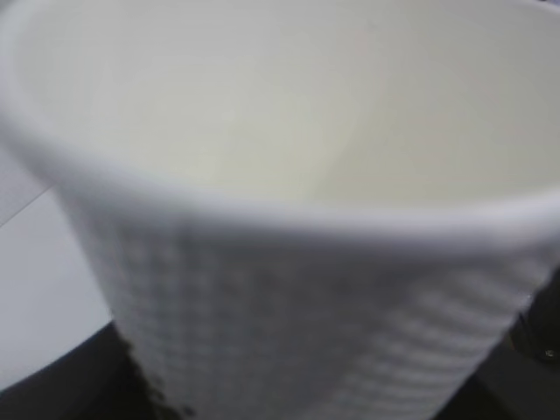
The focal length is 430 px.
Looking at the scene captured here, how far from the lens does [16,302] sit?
1.648ft

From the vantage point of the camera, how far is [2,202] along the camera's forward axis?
26.65 inches

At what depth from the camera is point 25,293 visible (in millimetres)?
514

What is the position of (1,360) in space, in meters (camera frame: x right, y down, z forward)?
(-0.279, 0.165, 0.434)

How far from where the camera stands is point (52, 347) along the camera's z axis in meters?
0.45

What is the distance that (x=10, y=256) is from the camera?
0.57 m

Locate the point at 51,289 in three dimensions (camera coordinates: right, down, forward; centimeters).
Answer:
(-27.3, 11.2, 51.9)

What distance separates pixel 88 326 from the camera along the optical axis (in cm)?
46.8

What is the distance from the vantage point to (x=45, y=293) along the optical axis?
20.22 inches

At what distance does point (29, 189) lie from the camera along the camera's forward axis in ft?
2.33

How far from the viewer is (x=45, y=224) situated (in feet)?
2.08
